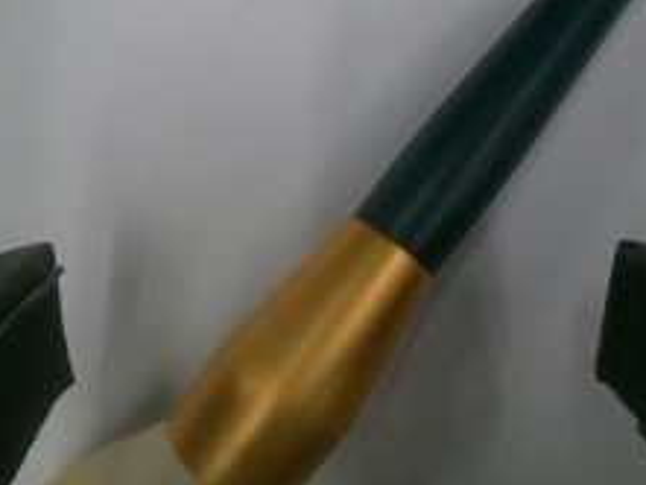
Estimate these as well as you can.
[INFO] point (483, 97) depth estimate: 11 cm
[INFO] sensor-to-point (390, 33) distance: 12 cm
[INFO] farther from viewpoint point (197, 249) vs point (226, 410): Point (197, 249)
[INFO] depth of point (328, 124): 12 cm
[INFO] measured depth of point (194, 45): 12 cm
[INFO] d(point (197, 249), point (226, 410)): 4 cm
